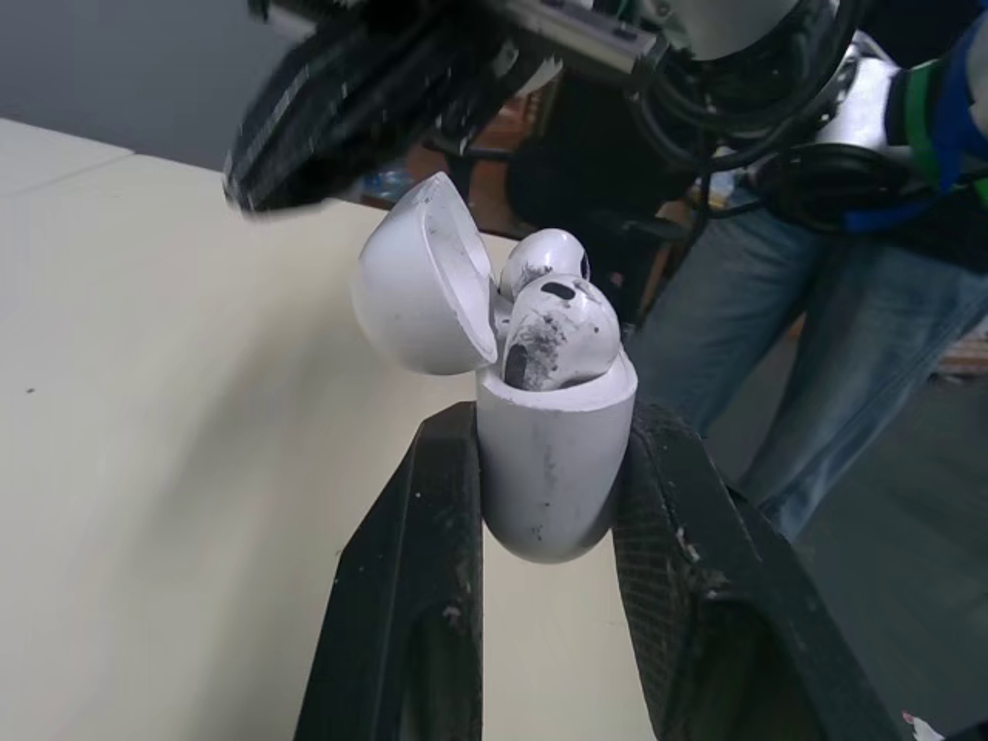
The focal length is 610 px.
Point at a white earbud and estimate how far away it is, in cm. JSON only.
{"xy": [564, 335], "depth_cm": 7.2}
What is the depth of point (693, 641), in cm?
6.0
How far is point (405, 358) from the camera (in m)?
0.08
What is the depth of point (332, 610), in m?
0.06
